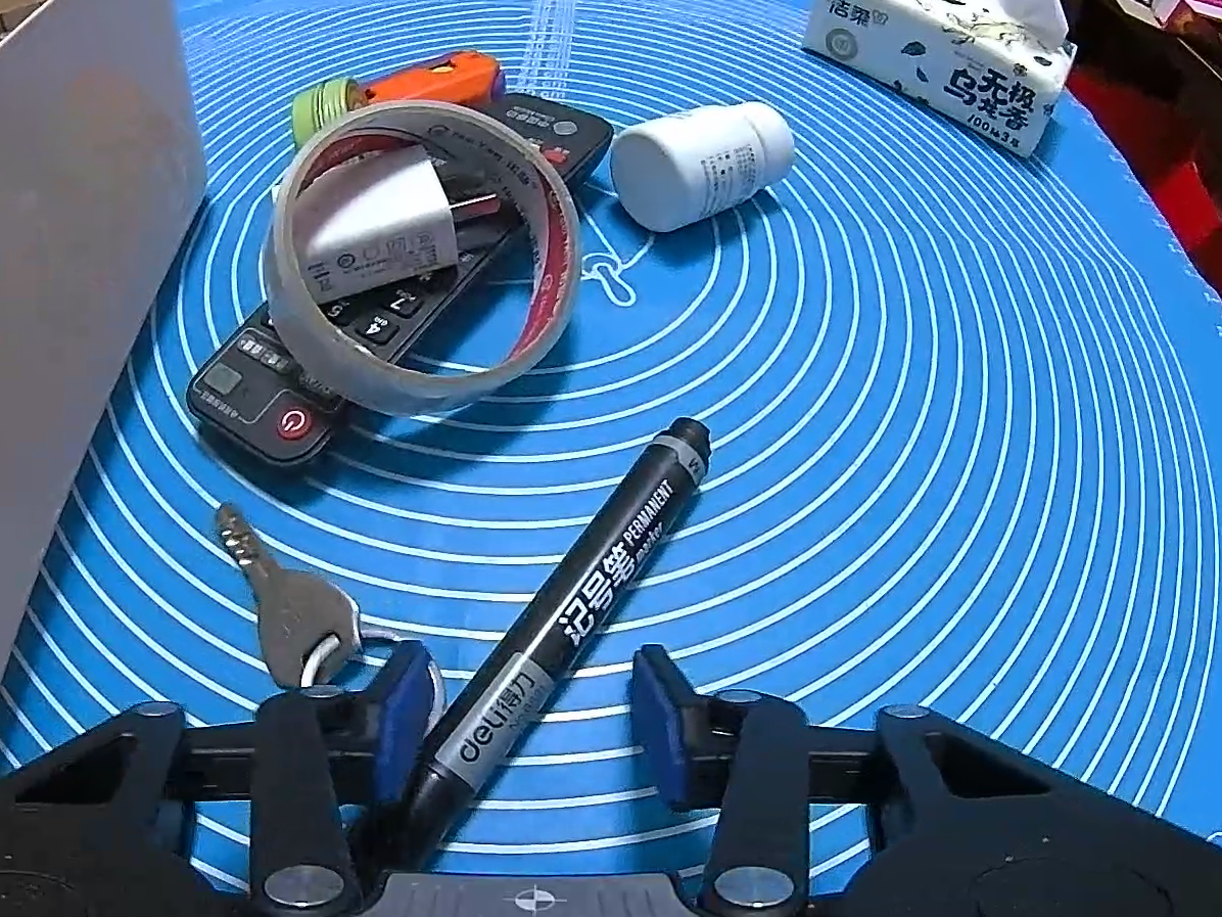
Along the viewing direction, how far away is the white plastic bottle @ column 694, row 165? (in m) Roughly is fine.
Approx. 0.22 meters.
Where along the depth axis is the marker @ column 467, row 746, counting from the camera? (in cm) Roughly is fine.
Approx. 14 centimeters.
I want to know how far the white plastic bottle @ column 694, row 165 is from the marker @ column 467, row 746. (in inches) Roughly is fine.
Approx. 7 inches.
